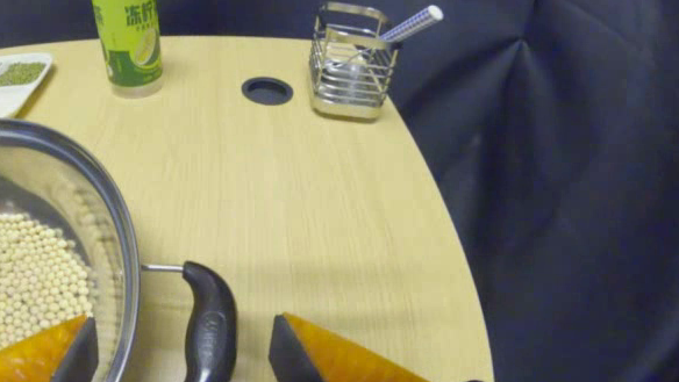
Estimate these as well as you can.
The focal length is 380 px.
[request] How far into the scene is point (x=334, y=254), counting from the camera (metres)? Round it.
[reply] About 0.27 m
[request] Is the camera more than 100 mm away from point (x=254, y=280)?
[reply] Yes
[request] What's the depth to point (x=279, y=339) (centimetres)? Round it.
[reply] About 14 cm
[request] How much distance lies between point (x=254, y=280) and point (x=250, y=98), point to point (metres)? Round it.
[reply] About 0.24 m
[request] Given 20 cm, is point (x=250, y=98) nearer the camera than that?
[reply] No
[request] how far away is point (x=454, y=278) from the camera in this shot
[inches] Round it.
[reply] About 11 in
